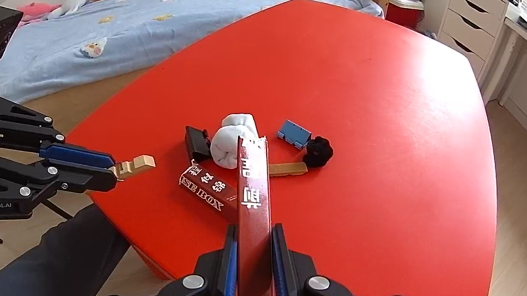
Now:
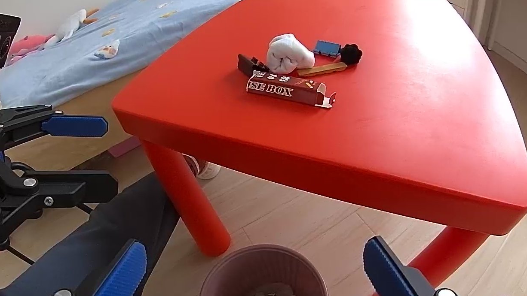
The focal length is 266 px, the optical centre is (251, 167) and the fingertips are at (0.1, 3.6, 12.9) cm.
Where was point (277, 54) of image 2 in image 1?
[221, 146]
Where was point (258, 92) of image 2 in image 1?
[190, 191]
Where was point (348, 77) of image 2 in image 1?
[304, 186]
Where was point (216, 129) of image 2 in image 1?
[135, 231]
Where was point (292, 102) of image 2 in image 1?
[221, 217]
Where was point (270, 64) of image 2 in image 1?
[213, 154]
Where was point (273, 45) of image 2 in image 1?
[219, 134]
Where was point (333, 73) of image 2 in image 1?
[288, 177]
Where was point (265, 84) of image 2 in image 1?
[197, 186]
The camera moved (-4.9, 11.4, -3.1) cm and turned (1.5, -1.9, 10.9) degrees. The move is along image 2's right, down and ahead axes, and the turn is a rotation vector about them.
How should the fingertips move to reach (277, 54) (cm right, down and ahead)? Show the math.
In image 1: (221, 146)
Lens distortion: too large to triangulate
Estimated depth ≈ 26.7 cm
Right of the camera ≈ 2.8 cm
Down from the camera ≈ -12.3 cm
Offset = (right, down, depth) − fingertips = (2.8, -12.3, 26.7) − (0.1, 3.6, 12.9) = (2.7, -15.9, 13.8) cm
Between the fingers? no
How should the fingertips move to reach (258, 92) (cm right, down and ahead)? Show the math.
In image 1: (190, 191)
Lens distortion: small
Without the rotation = (190, 191) rotated by (-1.5, 1.9, -10.9) degrees = (205, 208)
Shift in y = 208 − 92 = 116 px
Pixels from centre = 208 − 167 = 41 px
Depth = (focal length × move down − pixels from centre × move ahead) ÷ shift = (266 × 11.4 − 41 × (-3.1)) ÷ 116 = (3032.4 − (-127.1)) ÷ 116 = 3159.5 ÷ 116 = 27.2 cm
Right of the camera ≈ 0.8 cm
Down from the camera ≈ -8.0 cm
Offset = (right, down, depth) − fingertips = (0.8, -8.0, 27.2) − (0.1, 3.6, 12.9) = (0.7, -11.6, 14.3) cm
Between the fingers? no
